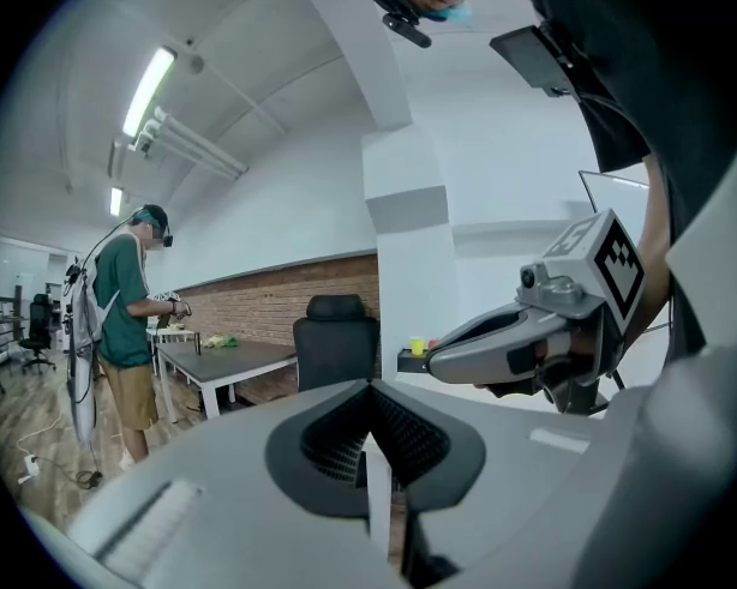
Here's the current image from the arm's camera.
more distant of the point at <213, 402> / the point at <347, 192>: The point at <347, 192>.
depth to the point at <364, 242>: 110 cm.
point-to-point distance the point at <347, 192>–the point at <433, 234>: 69 cm.
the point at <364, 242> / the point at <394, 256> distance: 24 cm.
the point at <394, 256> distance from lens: 98 cm.
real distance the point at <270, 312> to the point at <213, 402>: 97 cm.
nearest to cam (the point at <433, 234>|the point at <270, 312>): The point at <433, 234>.
